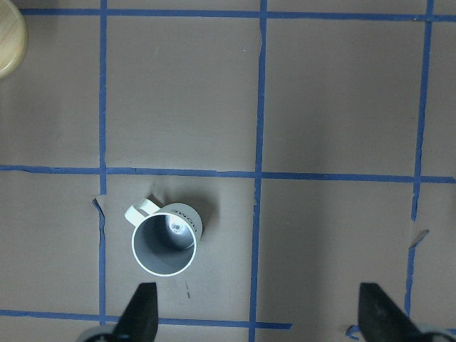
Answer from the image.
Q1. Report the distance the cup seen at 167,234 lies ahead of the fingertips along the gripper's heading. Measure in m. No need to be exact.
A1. 0.35 meters

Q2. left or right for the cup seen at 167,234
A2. Left

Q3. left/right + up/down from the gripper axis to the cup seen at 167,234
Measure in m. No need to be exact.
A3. Left by 0.11 meters / down by 0.08 meters

